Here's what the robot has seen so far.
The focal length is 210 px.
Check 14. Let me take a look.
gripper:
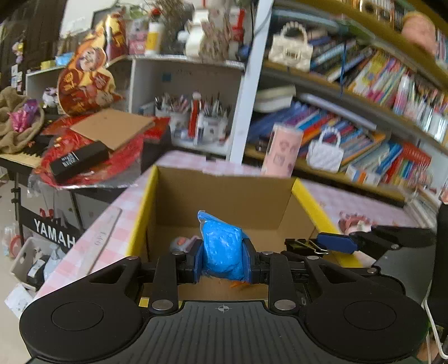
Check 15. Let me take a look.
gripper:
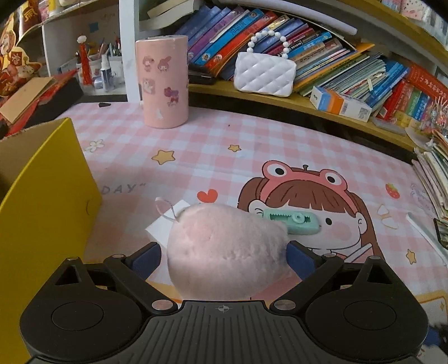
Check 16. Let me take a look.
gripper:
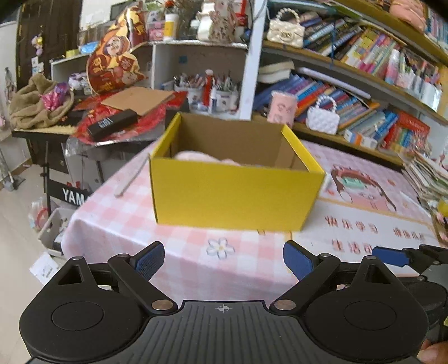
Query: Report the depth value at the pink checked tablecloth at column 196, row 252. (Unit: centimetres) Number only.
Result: 29.0
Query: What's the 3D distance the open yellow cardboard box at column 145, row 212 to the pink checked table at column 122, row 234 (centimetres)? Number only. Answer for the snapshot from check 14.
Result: 13.8
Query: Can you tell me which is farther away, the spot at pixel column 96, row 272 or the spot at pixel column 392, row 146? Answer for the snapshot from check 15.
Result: spot at pixel column 392, row 146
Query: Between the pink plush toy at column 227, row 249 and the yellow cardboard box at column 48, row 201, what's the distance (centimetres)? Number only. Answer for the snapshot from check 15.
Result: 15.2
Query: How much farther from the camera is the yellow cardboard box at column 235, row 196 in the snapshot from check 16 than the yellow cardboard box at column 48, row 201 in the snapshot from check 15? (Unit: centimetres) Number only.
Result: 16.3
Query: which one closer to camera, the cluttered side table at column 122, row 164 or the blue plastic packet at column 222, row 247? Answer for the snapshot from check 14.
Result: blue plastic packet
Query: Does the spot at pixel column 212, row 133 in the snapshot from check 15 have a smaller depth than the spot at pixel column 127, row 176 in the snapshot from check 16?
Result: yes
